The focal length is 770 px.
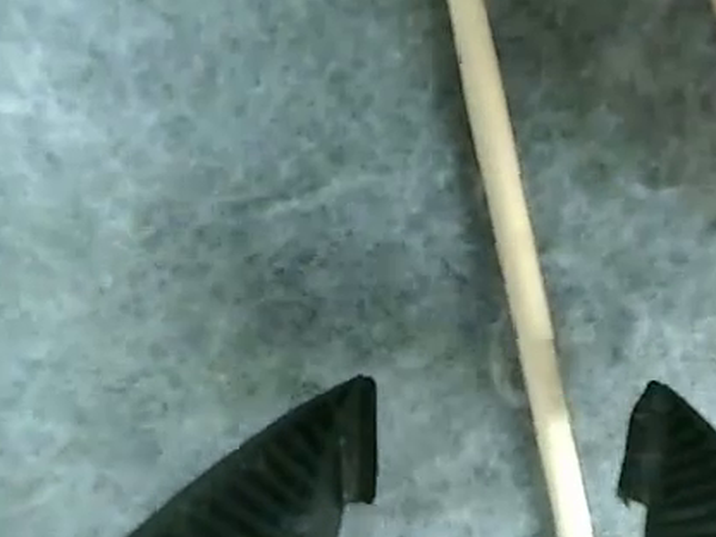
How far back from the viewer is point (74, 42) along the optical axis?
119 millimetres

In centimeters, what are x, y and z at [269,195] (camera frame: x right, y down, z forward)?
(-1.4, -1.2, 12.5)

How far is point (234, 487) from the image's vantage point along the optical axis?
100mm

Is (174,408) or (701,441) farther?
(174,408)

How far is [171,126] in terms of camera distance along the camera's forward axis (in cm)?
12.2

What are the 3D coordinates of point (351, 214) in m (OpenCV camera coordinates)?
(-0.001, -0.009, 0.126)

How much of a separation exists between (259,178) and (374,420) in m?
0.042

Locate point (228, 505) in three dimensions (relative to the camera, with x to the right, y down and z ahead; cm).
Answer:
(-1.6, 2.9, 9.8)

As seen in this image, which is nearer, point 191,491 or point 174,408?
point 191,491

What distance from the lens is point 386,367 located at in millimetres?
131

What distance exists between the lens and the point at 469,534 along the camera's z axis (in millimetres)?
136

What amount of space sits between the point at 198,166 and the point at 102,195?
1.5 centimetres

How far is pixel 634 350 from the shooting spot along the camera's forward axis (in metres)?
0.133

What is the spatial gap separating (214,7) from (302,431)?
2.54 inches

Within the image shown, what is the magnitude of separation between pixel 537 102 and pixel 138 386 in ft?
0.260

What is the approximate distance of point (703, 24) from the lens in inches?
4.90

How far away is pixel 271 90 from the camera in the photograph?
0.400 feet

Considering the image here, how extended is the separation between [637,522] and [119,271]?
9.9 centimetres

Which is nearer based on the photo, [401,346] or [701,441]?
[701,441]

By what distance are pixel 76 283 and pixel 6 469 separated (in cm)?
3.2

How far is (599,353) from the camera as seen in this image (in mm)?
133
